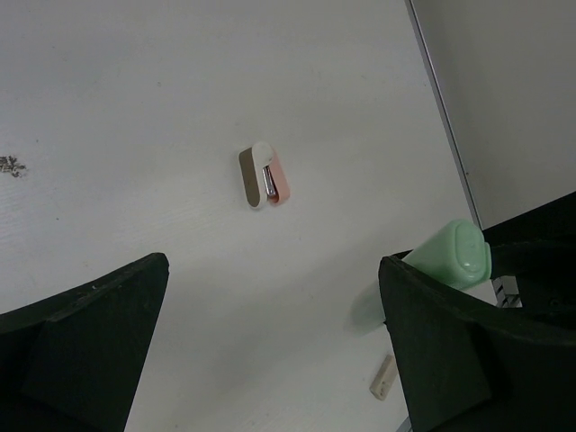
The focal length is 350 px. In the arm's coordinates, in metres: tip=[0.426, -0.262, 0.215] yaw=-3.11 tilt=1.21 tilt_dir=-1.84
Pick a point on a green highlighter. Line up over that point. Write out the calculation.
Green highlighter: at (454, 256)
Going straight down, the gripper lands at: (142, 279)
Offset right in the image ≈ 0.026 m
Offset up in the image ≈ -0.003 m
Image right, in the arm's axes = (cos(yaw), sin(yaw)) = (cos(-3.11), sin(-3.11)) = (-1.000, -0.032)
Image up, in the arm's axes = (-sin(yaw), cos(yaw)) = (0.032, -1.000)
Move = offset right * image right + offset up * image up = 0.026 * (-1.000, -0.032) + (-0.003) * (0.032, -1.000) = (-0.026, 0.002) m
New position = tip + move = (0.426, -0.262) + (-0.026, 0.002) = (0.400, -0.260) m
Length of the move = sqrt((-0.026)^2 + 0.002^2) = 0.026 m
Lined up already (within 0.02 m)? 0.026 >= 0.02, so no
